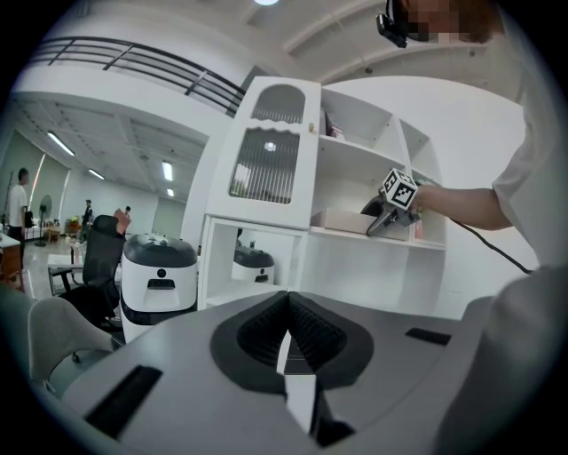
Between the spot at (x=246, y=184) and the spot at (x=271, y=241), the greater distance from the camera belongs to the spot at (x=271, y=241).
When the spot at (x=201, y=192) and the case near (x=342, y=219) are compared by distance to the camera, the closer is the case near (x=342, y=219).
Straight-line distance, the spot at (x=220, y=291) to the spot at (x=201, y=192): 1465 mm.
